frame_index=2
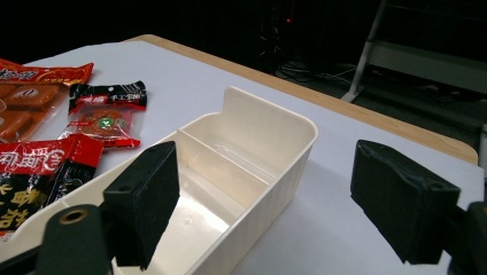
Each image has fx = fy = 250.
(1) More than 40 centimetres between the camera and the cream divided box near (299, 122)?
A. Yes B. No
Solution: B
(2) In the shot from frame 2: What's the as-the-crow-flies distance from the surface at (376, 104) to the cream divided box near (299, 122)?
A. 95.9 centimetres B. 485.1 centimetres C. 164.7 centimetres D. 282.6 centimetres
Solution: C
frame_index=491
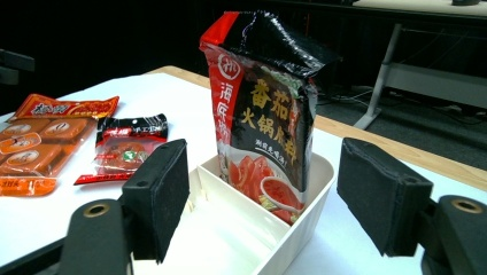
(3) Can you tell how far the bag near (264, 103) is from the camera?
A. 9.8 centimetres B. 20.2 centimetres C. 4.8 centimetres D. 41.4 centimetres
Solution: B
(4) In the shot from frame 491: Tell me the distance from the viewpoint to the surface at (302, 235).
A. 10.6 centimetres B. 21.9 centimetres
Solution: B
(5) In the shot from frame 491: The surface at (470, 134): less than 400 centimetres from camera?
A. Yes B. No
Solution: A
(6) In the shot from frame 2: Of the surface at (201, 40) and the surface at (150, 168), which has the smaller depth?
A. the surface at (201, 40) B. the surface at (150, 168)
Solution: B
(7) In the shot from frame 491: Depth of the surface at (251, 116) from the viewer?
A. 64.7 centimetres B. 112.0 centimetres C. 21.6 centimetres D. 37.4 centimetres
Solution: C
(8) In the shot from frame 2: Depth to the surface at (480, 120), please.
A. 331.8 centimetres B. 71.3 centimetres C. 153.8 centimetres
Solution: C
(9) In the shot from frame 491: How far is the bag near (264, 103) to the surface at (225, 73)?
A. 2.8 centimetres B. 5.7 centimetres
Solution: B
